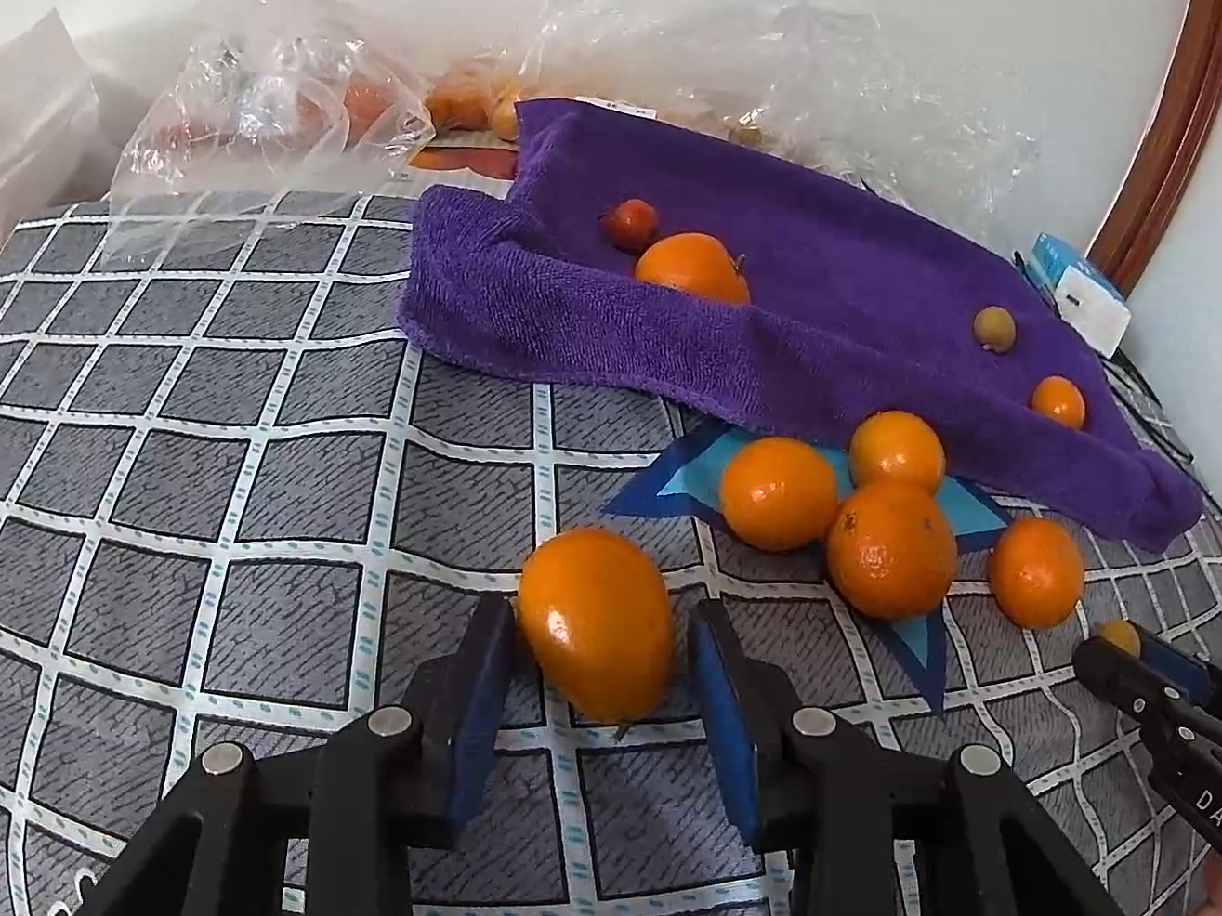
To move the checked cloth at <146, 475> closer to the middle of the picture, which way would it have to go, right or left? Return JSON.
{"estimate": "right"}
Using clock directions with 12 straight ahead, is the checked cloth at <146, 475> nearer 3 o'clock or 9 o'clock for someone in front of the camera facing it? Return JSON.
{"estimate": "3 o'clock"}
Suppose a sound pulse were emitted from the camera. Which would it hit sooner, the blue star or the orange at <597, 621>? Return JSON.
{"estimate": "the orange"}
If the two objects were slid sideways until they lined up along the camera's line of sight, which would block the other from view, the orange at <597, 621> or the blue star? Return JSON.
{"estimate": "the orange"}
